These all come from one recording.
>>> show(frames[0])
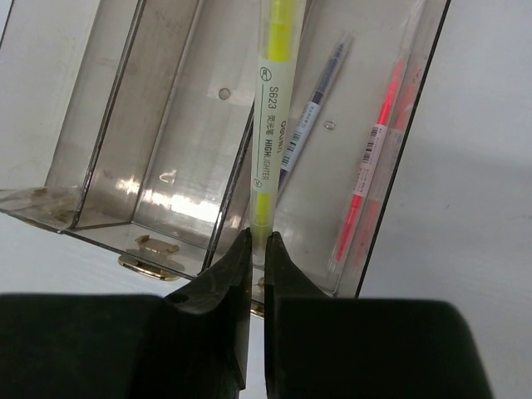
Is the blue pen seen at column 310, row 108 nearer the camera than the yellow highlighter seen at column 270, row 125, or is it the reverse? the yellow highlighter
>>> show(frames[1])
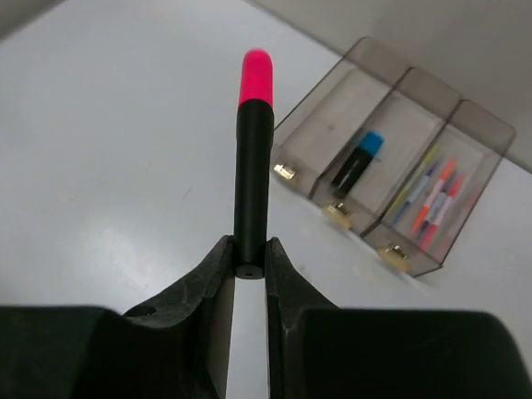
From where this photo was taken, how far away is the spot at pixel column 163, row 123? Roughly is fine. roughly 49 cm
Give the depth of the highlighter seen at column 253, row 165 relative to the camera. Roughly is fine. roughly 15 cm
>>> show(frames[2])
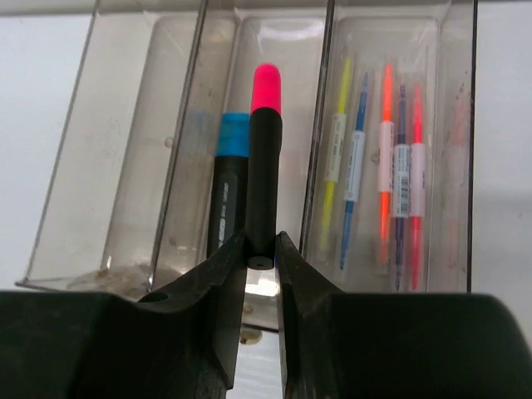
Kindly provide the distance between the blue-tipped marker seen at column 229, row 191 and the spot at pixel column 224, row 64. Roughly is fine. roughly 10 cm
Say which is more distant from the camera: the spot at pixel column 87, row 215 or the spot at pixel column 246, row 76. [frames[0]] the spot at pixel column 246, row 76
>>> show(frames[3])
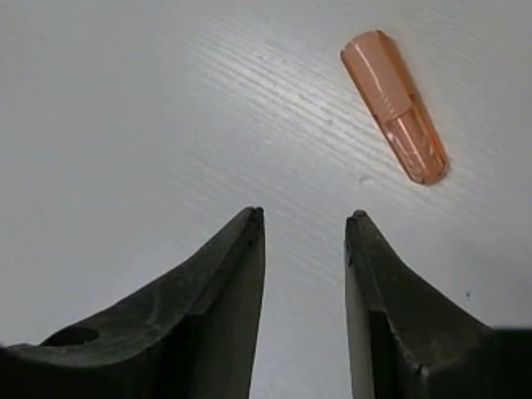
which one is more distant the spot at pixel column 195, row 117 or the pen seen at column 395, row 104 the spot at pixel column 195, row 117
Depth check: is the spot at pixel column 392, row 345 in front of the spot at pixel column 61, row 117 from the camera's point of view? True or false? true
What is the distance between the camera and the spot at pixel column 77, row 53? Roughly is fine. roughly 41 cm
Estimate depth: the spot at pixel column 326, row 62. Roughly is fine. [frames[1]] roughly 55 cm
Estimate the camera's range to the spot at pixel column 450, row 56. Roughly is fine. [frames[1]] roughly 45 cm
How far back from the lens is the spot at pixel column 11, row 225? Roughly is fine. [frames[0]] roughly 25 cm
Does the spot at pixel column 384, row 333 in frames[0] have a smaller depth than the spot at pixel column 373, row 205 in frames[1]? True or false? true
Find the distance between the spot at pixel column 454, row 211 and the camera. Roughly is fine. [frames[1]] roughly 47 cm
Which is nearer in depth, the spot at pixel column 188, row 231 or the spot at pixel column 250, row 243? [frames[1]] the spot at pixel column 250, row 243
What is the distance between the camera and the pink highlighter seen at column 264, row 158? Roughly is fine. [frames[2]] roughly 15 cm
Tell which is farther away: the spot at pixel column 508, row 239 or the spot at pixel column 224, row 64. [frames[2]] the spot at pixel column 224, row 64
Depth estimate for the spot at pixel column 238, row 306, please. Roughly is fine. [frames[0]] roughly 10 cm
